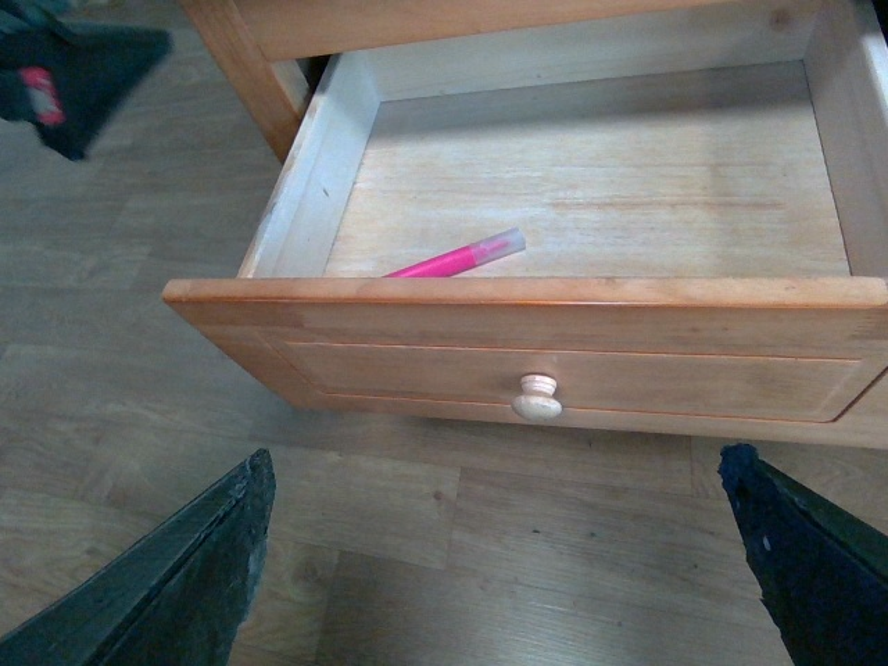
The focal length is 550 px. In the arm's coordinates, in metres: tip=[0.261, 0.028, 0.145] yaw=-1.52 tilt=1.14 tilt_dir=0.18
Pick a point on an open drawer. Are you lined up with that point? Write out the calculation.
Open drawer: pixel (527, 292)
Where the gripper would land if it went straight down: (590, 662)
Error right in the image ≈ 0.004 m
Error up in the image ≈ 0.104 m
Image right, in the arm's axes = (cos(yaw), sin(yaw)) = (cos(-1.52), sin(-1.52)) = (0.051, -0.999)
Image up, in the arm's axes = (-sin(yaw), cos(yaw)) = (0.999, 0.051)
Move = error right × image right + error up × image up = 0.004 × (0.051, -0.999) + 0.104 × (0.999, 0.051) = (0.104, 0.001) m
Target = tip + move = (0.261, 0.028) + (0.104, 0.001) = (0.365, 0.029) m
Length of the move = √(0.104² + 0.001²) = 0.104 m
Lined up (within 0.02 m)? 0.104 ≥ 0.02, so no
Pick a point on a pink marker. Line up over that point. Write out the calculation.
Pink marker: pixel (453, 258)
Where the gripper would land if it went straight down: (590, 662)
Error right in the image ≈ -0.048 m
Error up in the image ≈ 0.211 m
Image right, in the arm's axes = (cos(yaw), sin(yaw)) = (cos(-1.52), sin(-1.52)) = (0.051, -0.999)
Image up, in the arm's axes = (-sin(yaw), cos(yaw)) = (0.999, 0.051)
Move = error right × image right + error up × image up = -0.048 × (0.051, -0.999) + 0.211 × (0.999, 0.051) = (0.208, 0.059) m
Target = tip + move = (0.261, 0.028) + (0.208, 0.059) = (0.469, 0.087) m
Length of the move = √(0.208² + 0.059²) = 0.216 m
Already lined up (within 0.02 m)? 0.216 ≥ 0.02, so no
